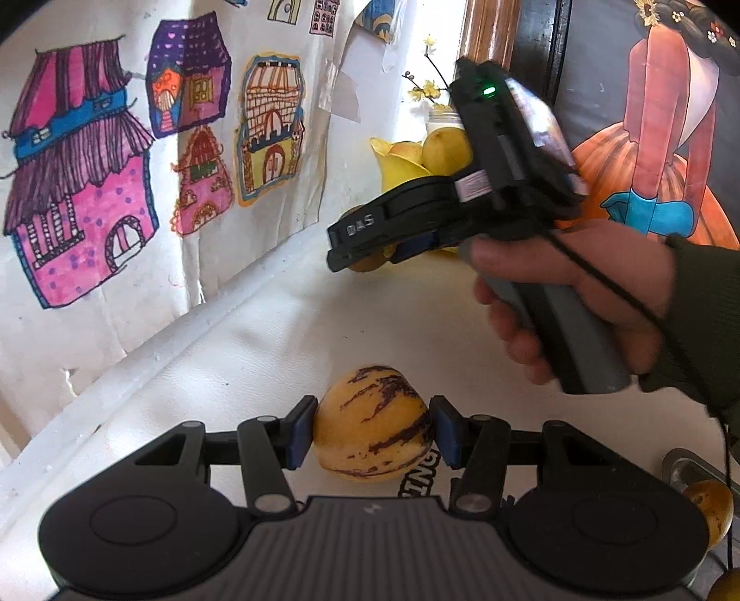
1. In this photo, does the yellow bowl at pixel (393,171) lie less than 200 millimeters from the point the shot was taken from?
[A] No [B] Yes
[A]
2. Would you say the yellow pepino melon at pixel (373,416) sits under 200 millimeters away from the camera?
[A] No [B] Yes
[B]
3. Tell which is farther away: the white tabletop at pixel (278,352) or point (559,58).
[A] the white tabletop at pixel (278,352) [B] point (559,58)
[B]
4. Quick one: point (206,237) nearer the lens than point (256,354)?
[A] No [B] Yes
[B]
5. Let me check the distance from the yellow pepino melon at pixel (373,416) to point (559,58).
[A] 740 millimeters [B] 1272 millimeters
[A]
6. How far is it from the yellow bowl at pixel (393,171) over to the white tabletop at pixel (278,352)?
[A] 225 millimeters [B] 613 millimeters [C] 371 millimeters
[A]
